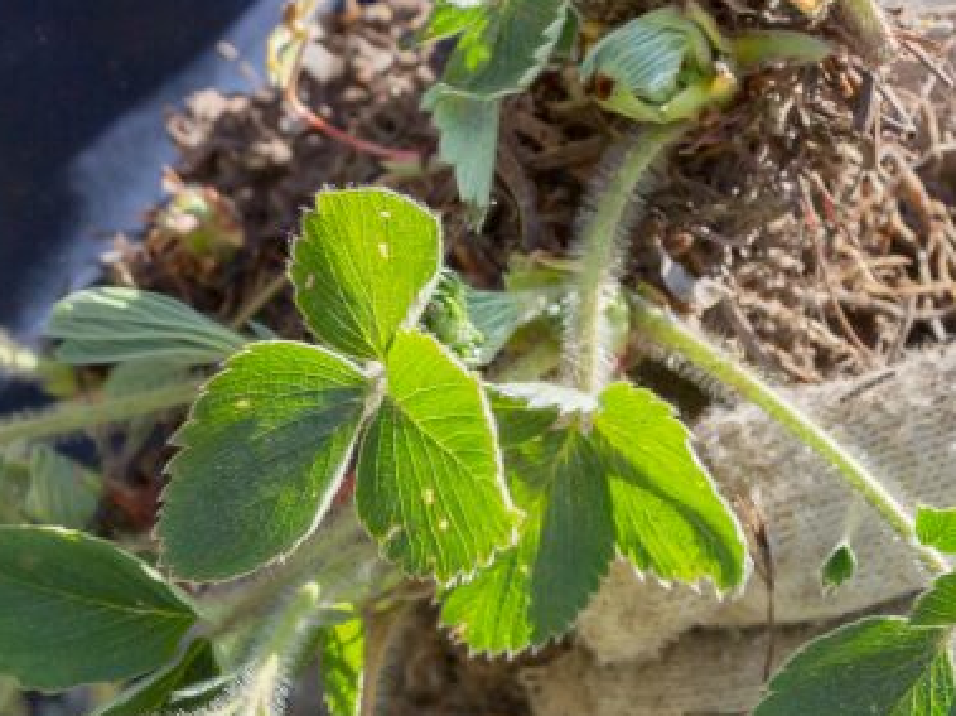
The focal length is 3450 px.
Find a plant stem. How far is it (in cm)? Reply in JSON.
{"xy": [788, 419], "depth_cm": 40.6}
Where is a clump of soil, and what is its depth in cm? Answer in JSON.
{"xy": [717, 220], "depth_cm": 43.2}
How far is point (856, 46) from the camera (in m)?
0.42
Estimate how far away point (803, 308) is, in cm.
43.9
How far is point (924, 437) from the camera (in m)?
0.43
